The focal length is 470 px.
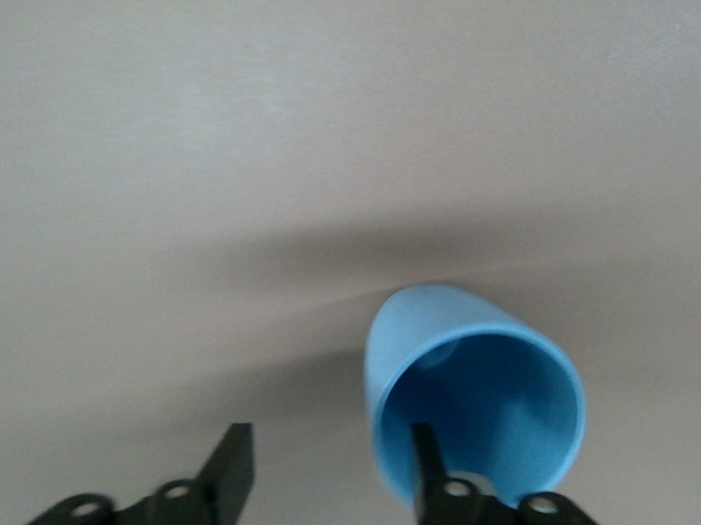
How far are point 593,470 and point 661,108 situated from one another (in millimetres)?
224

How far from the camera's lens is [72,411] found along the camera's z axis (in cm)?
25.9

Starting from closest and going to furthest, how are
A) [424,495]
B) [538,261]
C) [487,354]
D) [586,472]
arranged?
1. [424,495]
2. [487,354]
3. [538,261]
4. [586,472]

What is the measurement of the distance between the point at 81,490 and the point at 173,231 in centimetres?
16.7

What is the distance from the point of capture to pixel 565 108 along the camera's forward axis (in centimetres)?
24.3

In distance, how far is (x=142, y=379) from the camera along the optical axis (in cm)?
25.9

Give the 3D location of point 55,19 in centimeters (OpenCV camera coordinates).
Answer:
(-13.5, -11.1, 21.6)

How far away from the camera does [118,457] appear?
0.879 feet

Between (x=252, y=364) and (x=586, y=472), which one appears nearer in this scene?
(x=252, y=364)

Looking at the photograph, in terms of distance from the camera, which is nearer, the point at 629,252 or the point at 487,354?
the point at 487,354

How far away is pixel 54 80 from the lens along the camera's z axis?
22.2cm

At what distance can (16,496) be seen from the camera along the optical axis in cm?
26.8

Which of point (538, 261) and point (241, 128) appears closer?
point (241, 128)

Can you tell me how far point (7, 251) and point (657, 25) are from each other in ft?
1.152

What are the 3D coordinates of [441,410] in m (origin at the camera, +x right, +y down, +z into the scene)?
(0.046, 0.075, 0.232)

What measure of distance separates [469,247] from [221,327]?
144mm

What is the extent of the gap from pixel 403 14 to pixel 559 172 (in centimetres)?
11.5

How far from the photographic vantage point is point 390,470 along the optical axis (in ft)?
0.541

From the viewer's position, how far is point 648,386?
0.284m

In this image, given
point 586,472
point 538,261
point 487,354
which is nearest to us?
point 487,354

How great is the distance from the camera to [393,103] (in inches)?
9.31

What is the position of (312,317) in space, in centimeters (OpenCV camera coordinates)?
(-2.1, 3.0, 25.9)

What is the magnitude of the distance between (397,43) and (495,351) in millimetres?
159
